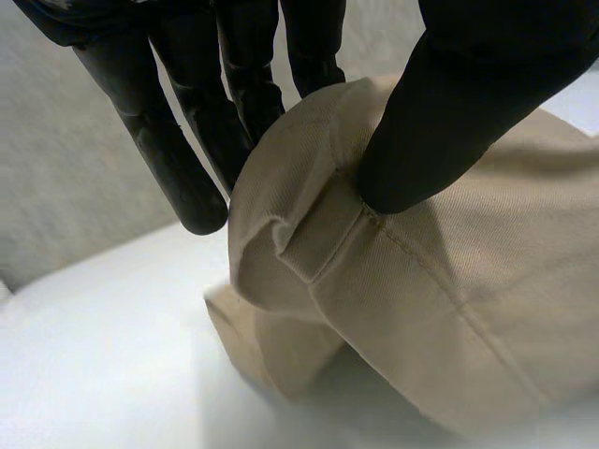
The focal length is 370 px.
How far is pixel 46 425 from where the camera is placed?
301mm

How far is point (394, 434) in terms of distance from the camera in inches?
8.18

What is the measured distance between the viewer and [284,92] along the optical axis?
2.267 feet

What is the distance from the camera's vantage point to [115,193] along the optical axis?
0.654m

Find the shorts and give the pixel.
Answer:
(318, 216)

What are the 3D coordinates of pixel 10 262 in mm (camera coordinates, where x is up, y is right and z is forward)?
(-61, -508, 638)

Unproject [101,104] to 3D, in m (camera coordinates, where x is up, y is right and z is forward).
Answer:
(0.205, -0.329, 0.604)

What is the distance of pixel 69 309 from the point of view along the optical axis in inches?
19.44

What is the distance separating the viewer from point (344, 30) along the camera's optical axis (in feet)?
2.257

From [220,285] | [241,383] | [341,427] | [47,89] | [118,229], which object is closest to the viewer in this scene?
[341,427]

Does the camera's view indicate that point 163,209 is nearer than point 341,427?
No

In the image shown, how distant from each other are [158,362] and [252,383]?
4.23 inches

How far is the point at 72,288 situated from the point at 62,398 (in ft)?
0.927

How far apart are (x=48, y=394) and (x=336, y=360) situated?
0.904 feet

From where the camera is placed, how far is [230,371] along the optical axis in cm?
29.1

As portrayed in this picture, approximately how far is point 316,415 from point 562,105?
67.3 centimetres

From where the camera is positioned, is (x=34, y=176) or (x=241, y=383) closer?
(x=241, y=383)

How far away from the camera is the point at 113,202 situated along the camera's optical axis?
65.9cm
